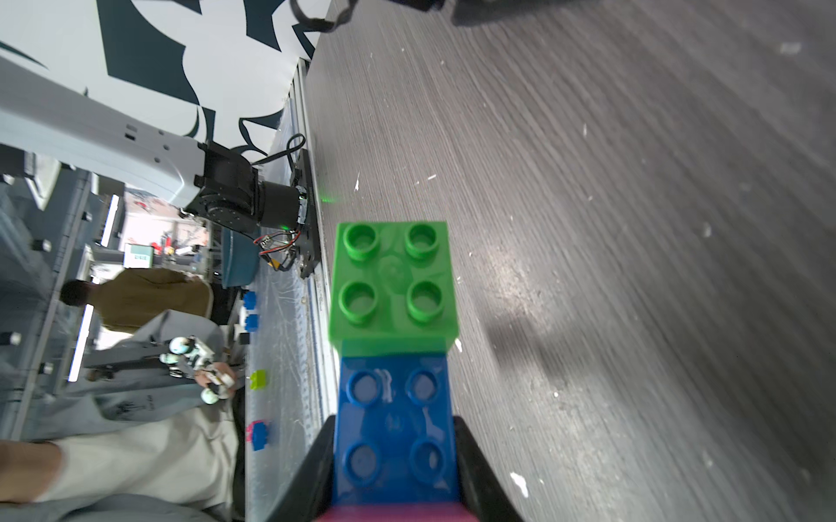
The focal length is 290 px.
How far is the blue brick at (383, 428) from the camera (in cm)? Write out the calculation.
Real span ~ 3.0 cm
Opposite edges: (335, 430), (453, 427)
Span in pixels = sqrt((453 - 335)**2 + (430 - 427)**2) = 118 px
Depth = focal length * real span / span in pixels = 290 * 3.0 / 118 = 7.4 cm
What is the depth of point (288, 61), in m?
0.556
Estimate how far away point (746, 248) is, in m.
0.092
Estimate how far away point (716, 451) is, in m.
0.095
